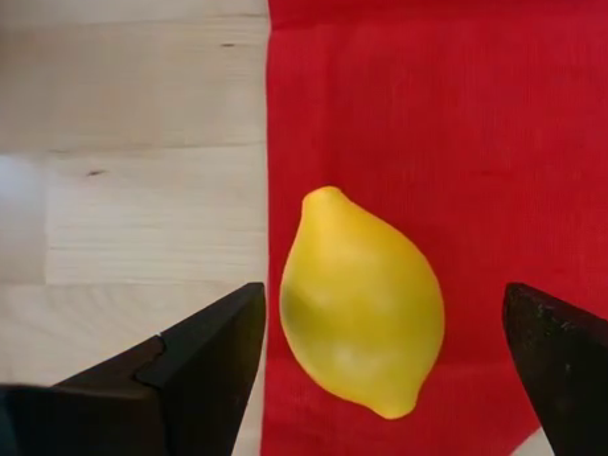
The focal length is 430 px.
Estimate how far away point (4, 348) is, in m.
0.135
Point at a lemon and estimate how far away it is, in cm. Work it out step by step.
Pixel: (361, 304)
Opposite edges: (284, 268), (443, 340)
Span in the image = sqrt((443 - 284)**2 + (340 - 268)**2) = 175 px
Physical span ~ 4.4 cm
Depth = focal length * physical span / span in the image = 430 * 4.4 / 175 = 10.8 cm
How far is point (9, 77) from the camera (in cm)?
13.9
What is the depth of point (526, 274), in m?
0.126
